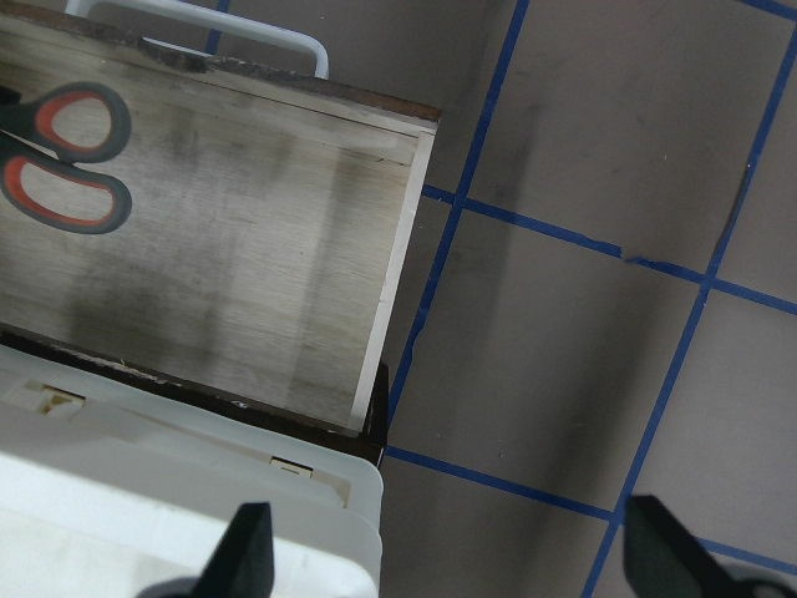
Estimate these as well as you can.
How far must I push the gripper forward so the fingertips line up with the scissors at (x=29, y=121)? 249 millimetres
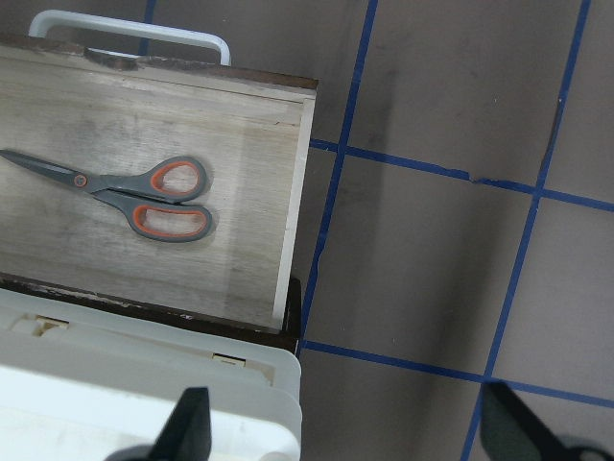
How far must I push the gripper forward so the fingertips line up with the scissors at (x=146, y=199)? 252 millimetres
